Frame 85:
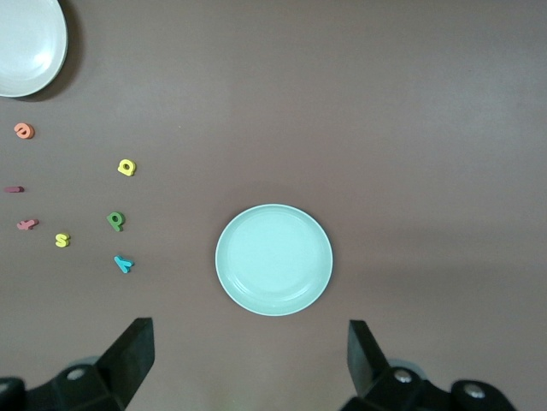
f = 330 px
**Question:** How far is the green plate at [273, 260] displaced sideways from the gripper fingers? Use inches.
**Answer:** 0.5 in to the right

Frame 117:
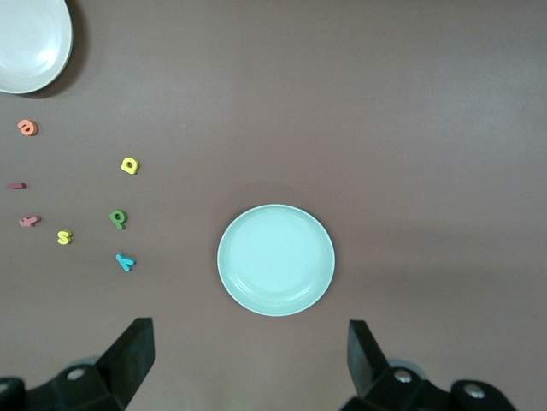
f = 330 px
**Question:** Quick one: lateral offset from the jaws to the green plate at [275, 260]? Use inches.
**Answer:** 0.6 in to the right

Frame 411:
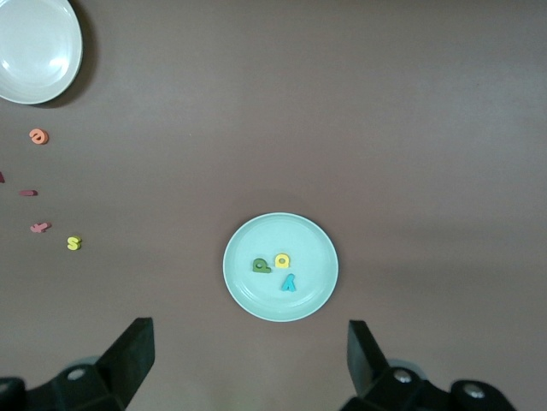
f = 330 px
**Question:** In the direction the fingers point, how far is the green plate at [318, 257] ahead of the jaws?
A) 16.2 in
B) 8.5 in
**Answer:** A

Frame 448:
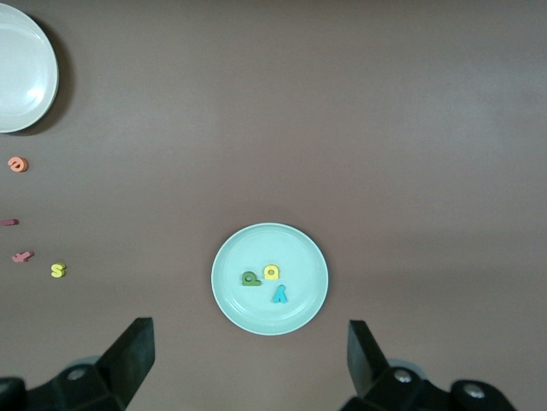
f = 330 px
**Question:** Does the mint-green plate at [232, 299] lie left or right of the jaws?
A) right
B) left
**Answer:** B

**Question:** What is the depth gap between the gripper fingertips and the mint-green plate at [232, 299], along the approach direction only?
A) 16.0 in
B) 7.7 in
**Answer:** A

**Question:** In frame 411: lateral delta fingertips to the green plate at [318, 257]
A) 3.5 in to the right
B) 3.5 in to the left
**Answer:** A

